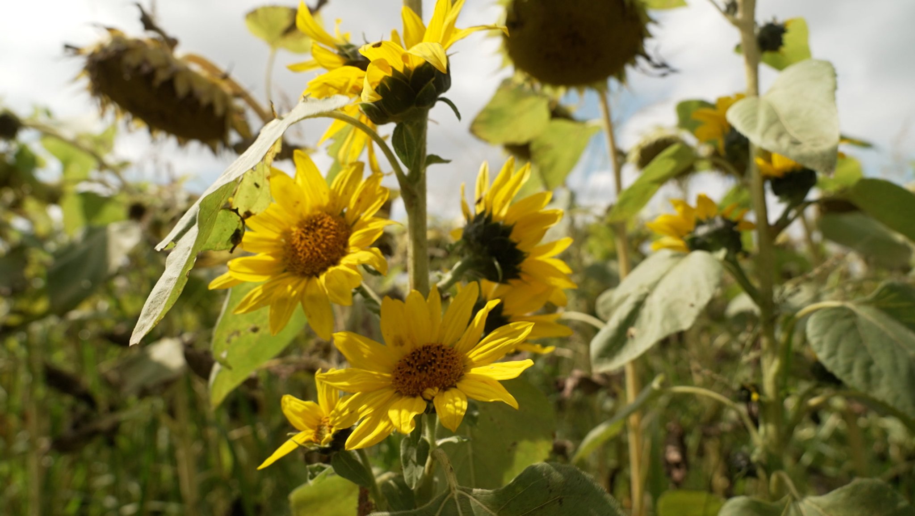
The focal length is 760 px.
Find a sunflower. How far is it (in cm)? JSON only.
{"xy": [426, 365], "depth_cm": 36.8}
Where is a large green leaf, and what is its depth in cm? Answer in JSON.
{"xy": [208, 214], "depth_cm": 31.7}
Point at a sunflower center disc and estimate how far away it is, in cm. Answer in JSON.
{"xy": [427, 370], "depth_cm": 36.4}
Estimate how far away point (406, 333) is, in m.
0.37
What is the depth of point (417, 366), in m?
0.37
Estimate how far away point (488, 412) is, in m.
0.45
